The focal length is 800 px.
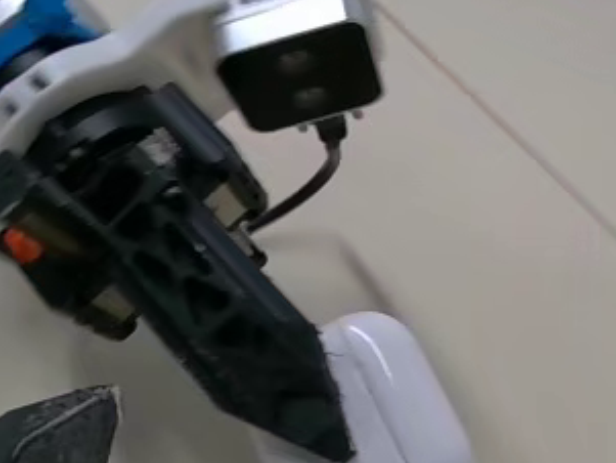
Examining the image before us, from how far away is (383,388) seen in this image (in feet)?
0.607

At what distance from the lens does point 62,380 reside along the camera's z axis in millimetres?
281

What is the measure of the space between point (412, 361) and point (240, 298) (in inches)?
1.78

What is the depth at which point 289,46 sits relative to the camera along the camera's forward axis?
21.0cm

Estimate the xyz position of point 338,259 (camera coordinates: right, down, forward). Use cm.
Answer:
(1.3, 1.3, 34.8)

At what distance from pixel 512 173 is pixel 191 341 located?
275 millimetres

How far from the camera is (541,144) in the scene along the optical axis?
0.444 m

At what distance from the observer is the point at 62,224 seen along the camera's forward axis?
7.95 inches

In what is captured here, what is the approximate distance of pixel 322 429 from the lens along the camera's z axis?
0.176 m

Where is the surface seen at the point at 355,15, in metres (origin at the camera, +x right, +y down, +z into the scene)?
(0.012, -0.055, 0.209)

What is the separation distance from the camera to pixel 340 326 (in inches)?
7.67

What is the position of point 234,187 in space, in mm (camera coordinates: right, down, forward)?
(-19, -11, 212)

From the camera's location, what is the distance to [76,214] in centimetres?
20.0

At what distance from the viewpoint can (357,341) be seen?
19.1 cm

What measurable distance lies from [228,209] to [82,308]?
0.046 m

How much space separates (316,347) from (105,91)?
91 mm
